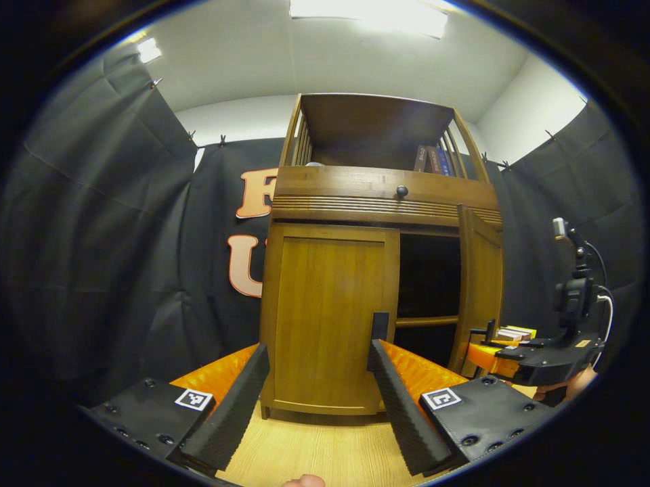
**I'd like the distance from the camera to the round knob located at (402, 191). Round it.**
Approximately 45 cm.

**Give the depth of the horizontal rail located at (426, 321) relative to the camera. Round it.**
Approximately 43 cm.

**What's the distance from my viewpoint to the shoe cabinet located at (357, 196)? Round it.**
Approximately 48 cm.

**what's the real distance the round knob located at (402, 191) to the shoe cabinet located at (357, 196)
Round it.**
Approximately 10 cm.

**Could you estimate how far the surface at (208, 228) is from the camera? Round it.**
Approximately 105 cm.

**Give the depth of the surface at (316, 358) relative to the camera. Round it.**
Approximately 41 cm.

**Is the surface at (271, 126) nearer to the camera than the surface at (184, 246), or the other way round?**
The surface at (184, 246).

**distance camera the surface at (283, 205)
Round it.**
Approximately 48 cm.

